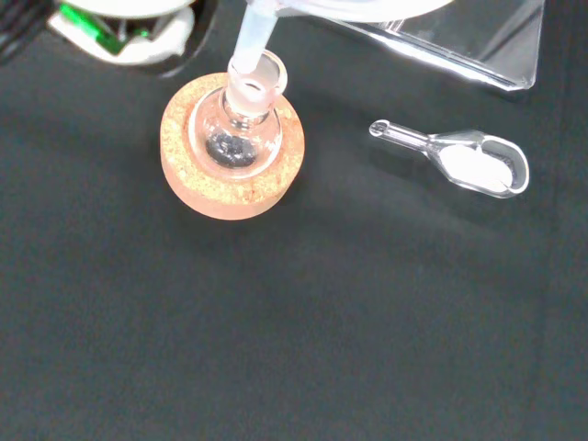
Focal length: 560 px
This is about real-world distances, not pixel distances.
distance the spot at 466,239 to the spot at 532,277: 1.9 inches
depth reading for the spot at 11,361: 10.8 inches
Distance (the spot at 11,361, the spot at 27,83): 6.0 inches
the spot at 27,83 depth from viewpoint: 12.4 inches
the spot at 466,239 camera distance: 14.0 inches
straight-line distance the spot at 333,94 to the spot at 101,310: 7.5 inches
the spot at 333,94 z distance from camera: 14.2 inches
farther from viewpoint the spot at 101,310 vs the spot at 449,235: the spot at 449,235
